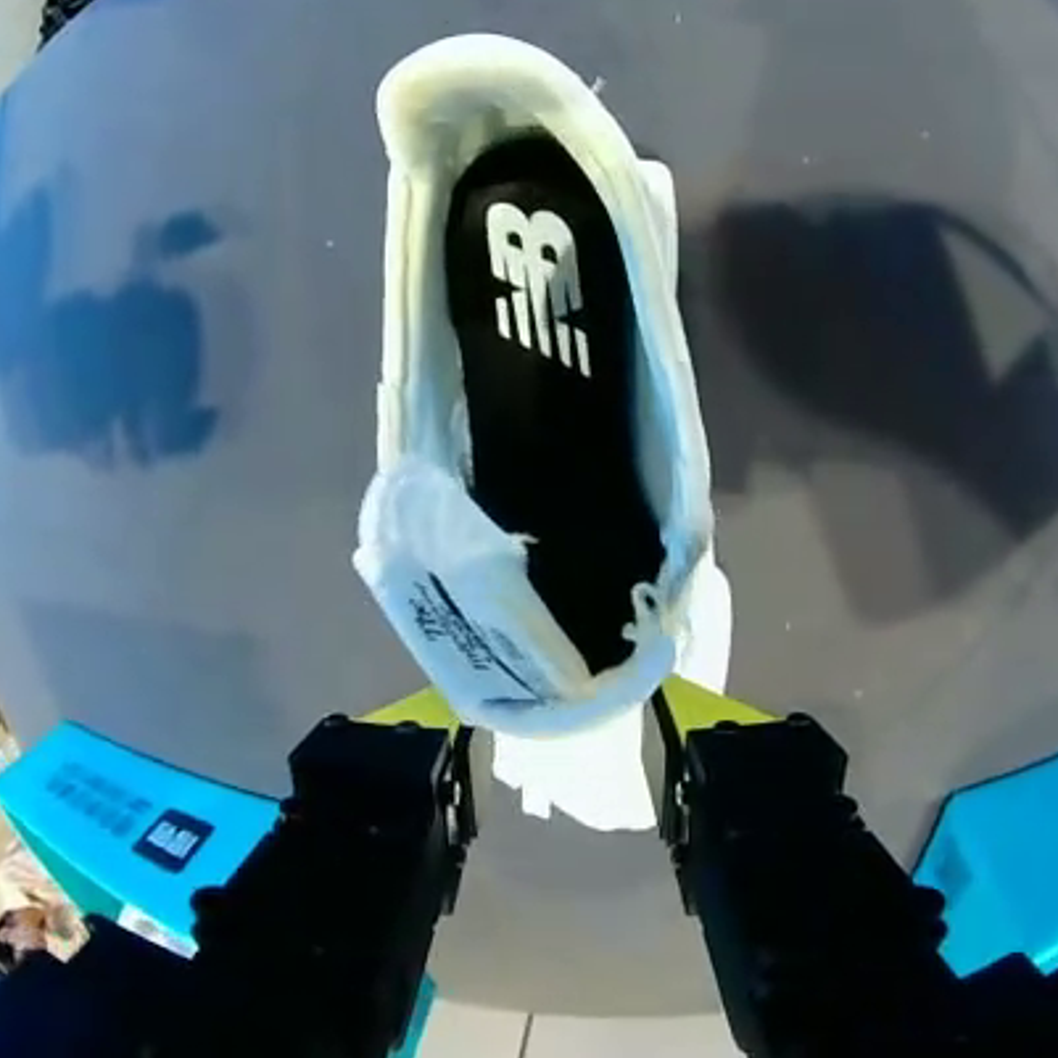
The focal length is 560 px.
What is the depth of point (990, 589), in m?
0.215
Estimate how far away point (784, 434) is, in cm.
21.5
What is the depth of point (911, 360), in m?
0.201
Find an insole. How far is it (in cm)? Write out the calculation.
Position in the image: (536, 275)
Edge pixels: (471, 415), (630, 394)
Apparent size = √((630 − 471)² + (415 − 394)²) = 160 px
Real size ≈ 5.5 cm
Distance = focal length × real size ÷ apparent size = 560 × 5.5 ÷ 160 = 19.2 cm
